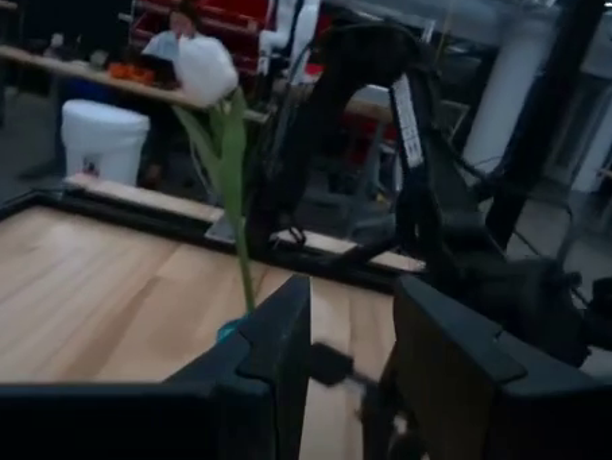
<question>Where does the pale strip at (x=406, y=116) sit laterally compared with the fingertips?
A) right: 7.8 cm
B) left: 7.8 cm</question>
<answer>A</answer>
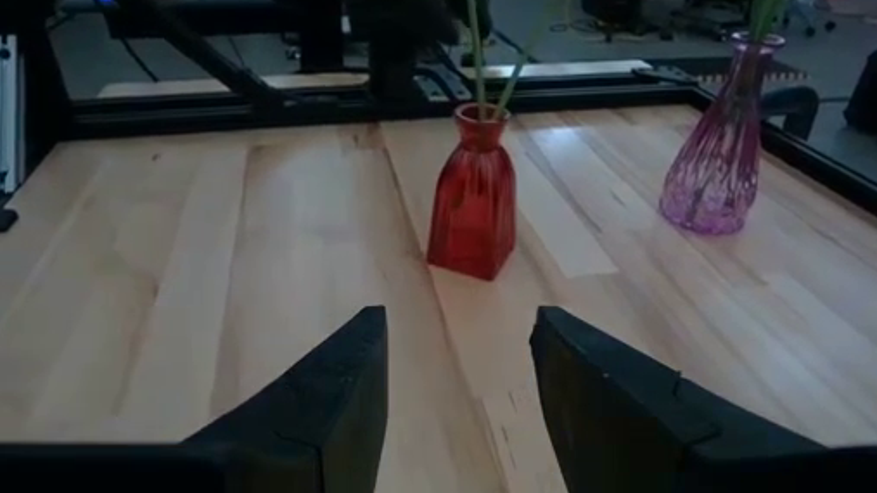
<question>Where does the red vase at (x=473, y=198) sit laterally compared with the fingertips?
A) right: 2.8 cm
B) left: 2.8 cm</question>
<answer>A</answer>
